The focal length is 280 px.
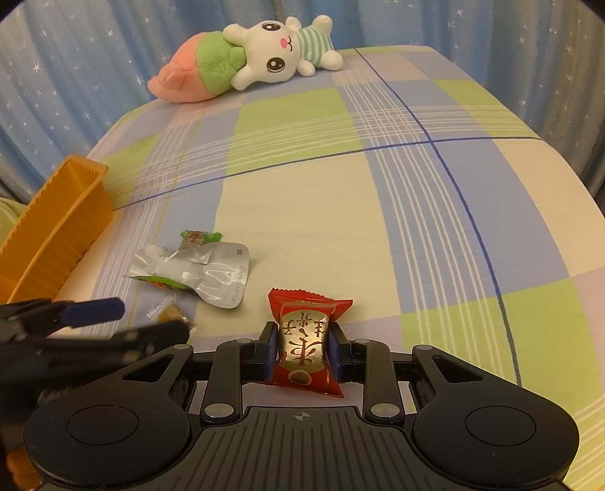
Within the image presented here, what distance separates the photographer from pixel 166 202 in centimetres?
29.0

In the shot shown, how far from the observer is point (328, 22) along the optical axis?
35.3cm

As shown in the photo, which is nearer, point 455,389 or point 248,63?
point 455,389

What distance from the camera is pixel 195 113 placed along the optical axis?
0.419 meters

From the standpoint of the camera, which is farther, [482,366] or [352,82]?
[352,82]

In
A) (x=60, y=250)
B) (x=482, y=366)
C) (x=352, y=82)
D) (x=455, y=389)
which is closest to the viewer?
(x=455, y=389)

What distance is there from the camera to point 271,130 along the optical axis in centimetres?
32.1

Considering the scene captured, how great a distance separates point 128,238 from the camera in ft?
0.900

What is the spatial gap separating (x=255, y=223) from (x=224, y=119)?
0.766ft

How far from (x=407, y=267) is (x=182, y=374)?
0.160 metres

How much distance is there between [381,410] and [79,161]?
462 millimetres

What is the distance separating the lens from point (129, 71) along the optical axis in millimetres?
525

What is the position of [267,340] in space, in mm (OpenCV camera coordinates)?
(-13, 31, 109)

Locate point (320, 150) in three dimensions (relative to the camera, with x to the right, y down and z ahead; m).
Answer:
(0.019, -0.115, 0.277)

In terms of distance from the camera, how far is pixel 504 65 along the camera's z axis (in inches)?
18.86

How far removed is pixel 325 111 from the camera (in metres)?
0.322

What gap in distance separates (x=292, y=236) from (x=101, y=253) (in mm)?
234

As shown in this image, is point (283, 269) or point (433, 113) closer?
point (283, 269)

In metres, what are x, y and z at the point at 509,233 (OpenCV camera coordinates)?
(0.165, -0.023, 0.180)

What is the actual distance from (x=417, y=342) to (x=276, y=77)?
17.31 inches

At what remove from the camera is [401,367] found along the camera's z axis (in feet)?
0.280

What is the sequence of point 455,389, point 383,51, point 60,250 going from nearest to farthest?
1. point 455,389
2. point 60,250
3. point 383,51

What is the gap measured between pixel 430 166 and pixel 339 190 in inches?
3.62
